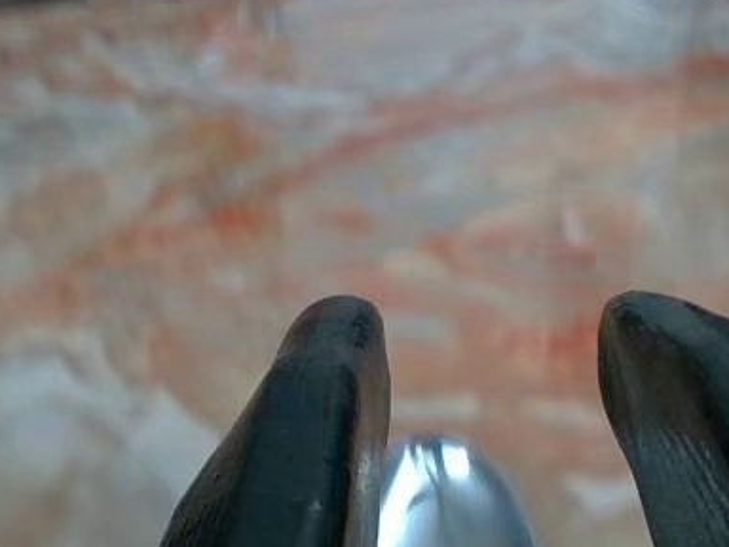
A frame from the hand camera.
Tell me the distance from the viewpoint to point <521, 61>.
I'd say 483 mm.

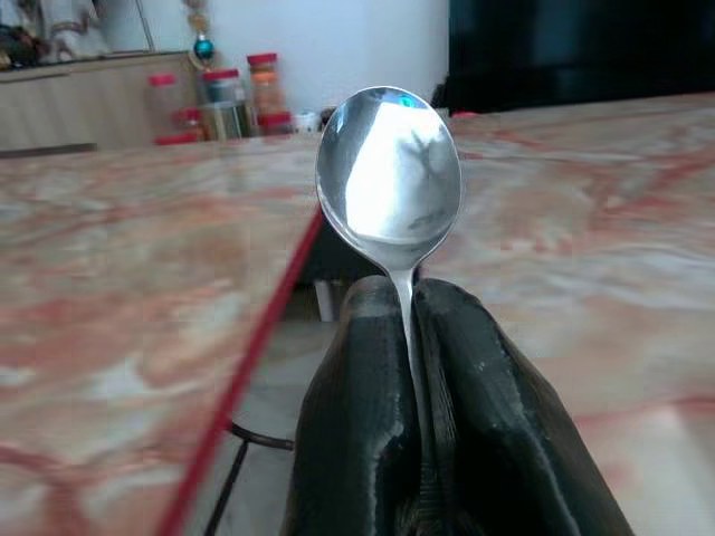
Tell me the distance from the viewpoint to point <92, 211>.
I'd say 551 mm.

